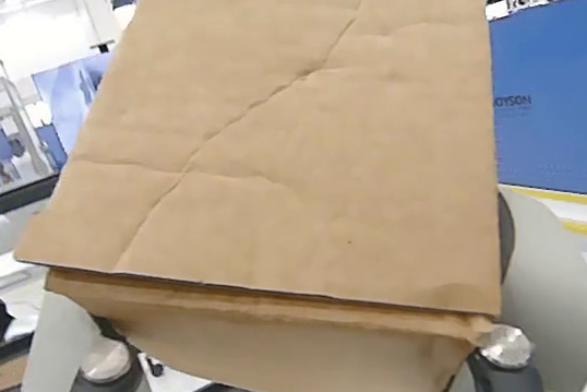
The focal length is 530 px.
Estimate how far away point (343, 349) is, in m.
0.093
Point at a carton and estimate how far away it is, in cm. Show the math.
Location: (295, 149)
Edge pixels: (60, 181), (498, 193)
Apparent span = sqrt((498 - 60)**2 + (193 - 181)**2) = 438 px
True span ~ 7.9 cm
Depth = focal length * true span / apparent span = 530 * 7.9 / 438 = 9.6 cm
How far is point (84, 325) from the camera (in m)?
0.094
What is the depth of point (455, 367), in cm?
9.3
